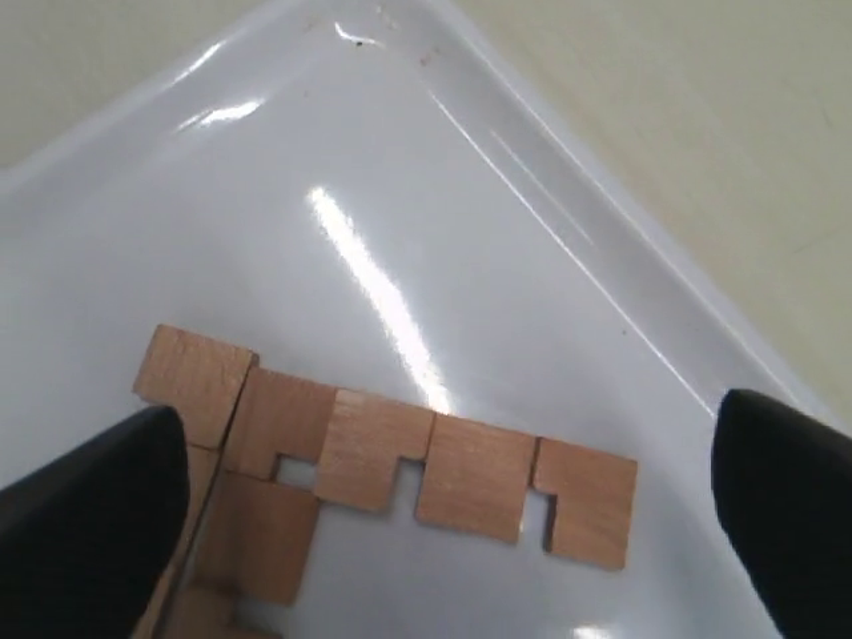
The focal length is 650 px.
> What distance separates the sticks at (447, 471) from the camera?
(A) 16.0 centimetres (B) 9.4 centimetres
A
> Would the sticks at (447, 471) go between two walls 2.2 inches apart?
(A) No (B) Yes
B
